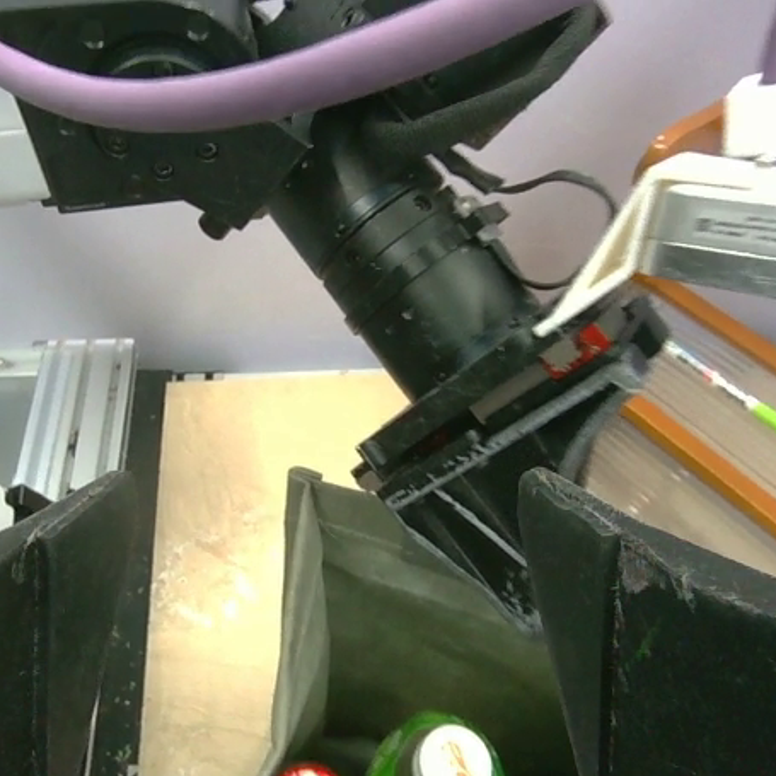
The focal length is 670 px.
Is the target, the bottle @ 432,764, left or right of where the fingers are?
Right for the bottle @ 432,764.
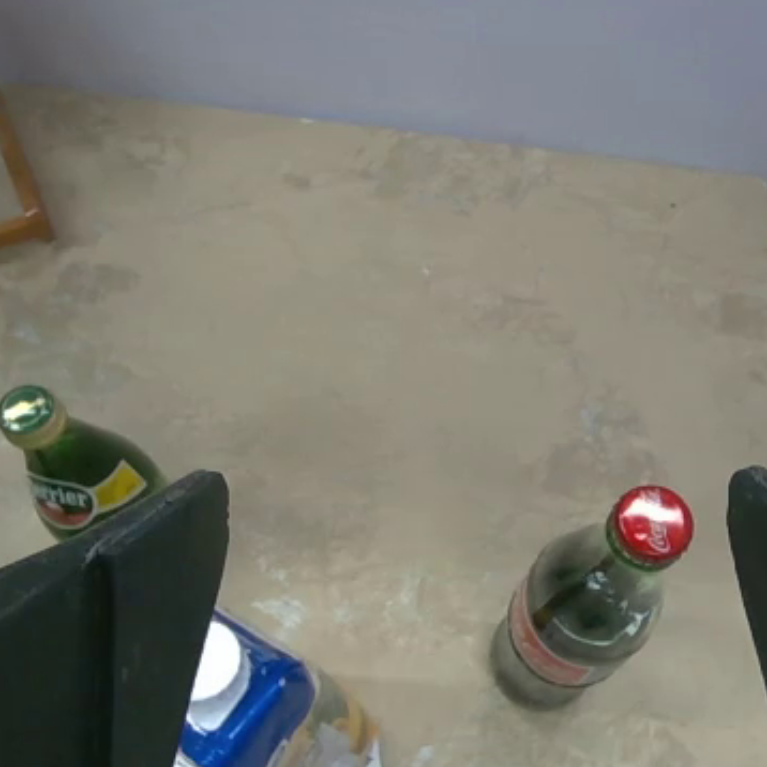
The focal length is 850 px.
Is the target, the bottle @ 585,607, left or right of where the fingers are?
Right for the bottle @ 585,607.
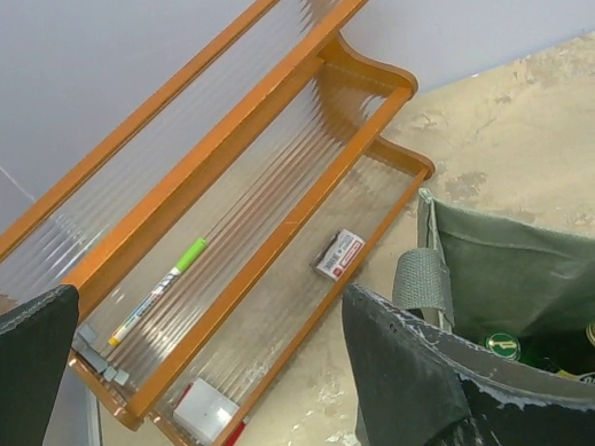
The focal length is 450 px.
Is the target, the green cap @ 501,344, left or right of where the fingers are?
Right for the green cap @ 501,344.
